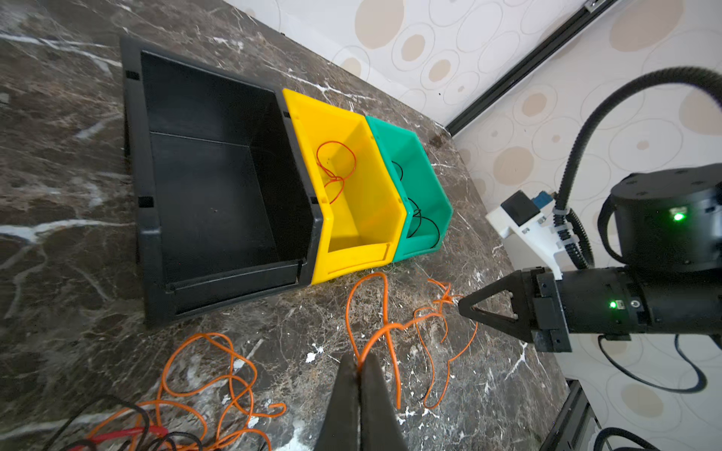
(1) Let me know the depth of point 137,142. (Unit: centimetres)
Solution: 15.1
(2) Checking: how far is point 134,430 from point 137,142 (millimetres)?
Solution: 164
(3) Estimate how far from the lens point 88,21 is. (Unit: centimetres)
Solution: 24.5
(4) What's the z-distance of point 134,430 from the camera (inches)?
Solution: 6.1
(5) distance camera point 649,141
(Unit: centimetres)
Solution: 53.3
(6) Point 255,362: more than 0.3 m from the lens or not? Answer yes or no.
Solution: no
